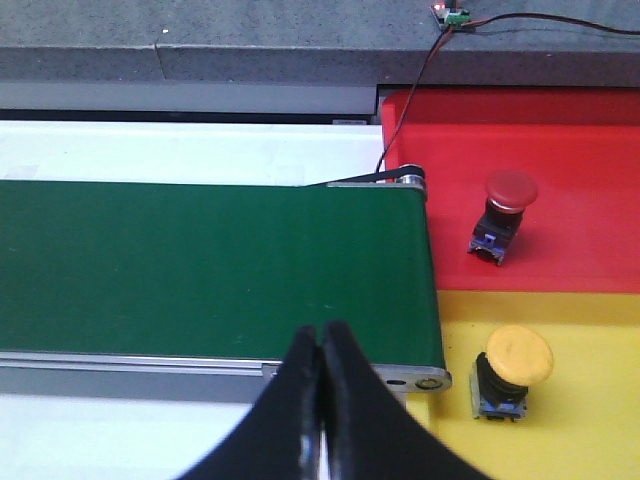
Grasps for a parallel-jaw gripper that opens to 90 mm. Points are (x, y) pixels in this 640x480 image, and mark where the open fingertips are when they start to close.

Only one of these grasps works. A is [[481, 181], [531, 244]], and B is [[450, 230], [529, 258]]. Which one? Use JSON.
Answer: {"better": "A", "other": "misses"}

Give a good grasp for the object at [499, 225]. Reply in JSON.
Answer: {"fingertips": [[464, 199], [540, 224]]}

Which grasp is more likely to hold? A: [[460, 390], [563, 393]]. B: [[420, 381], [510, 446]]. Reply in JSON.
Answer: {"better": "A", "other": "misses"}

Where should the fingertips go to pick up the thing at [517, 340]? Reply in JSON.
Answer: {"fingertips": [[464, 344], [553, 404]]}

